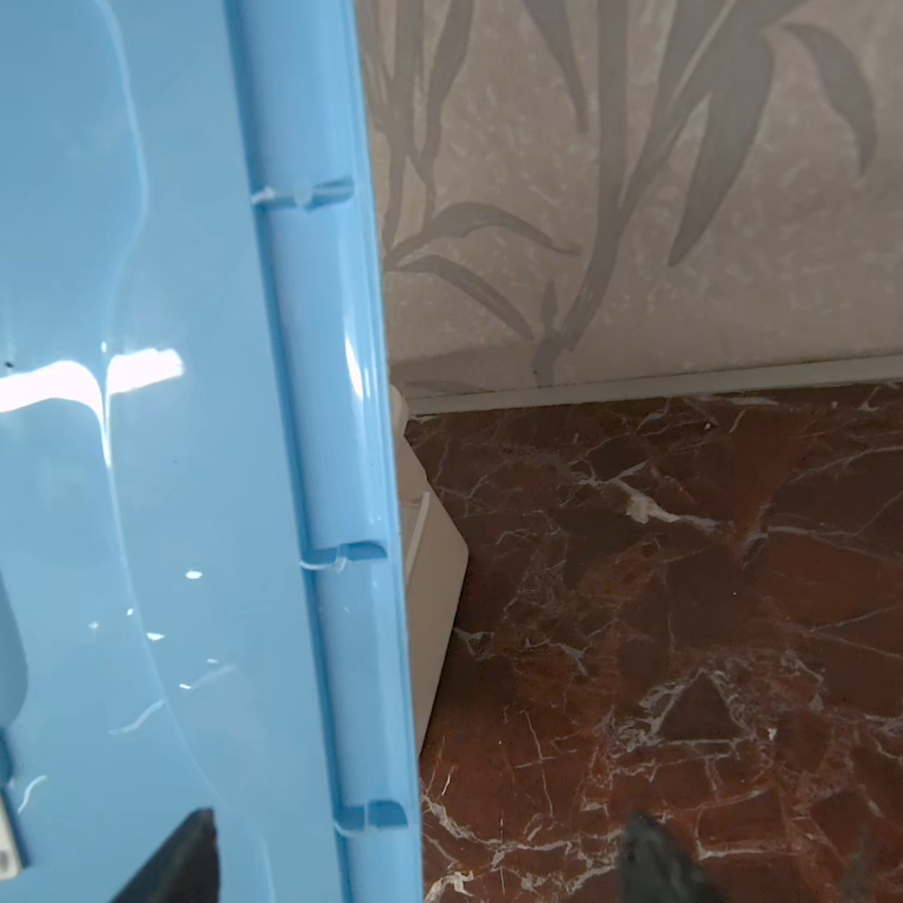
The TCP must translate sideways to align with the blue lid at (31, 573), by 0.09 m left.
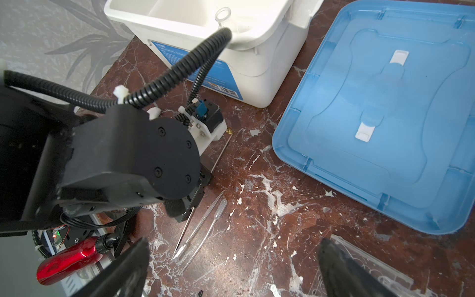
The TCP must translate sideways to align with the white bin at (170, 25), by 0.07 m left.
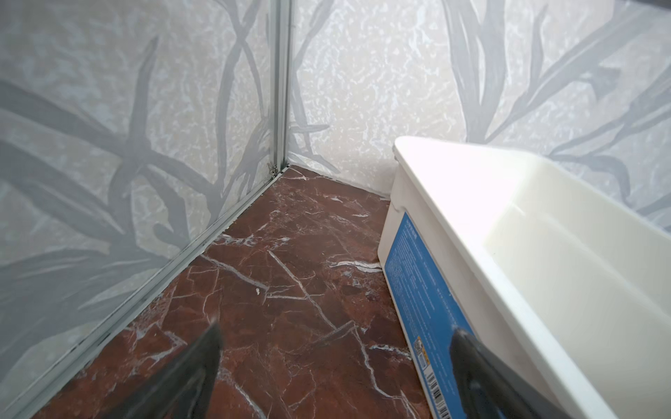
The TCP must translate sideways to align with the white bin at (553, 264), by 0.28 m right.
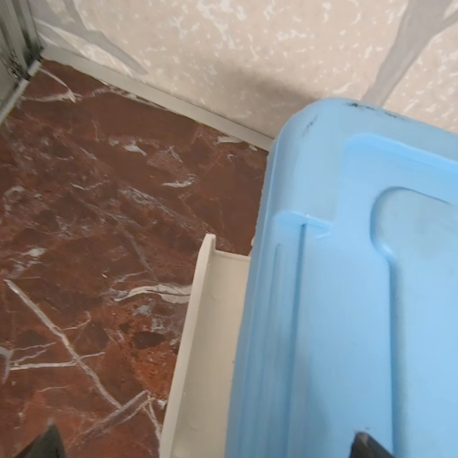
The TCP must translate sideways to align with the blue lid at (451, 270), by 0.11 m right.
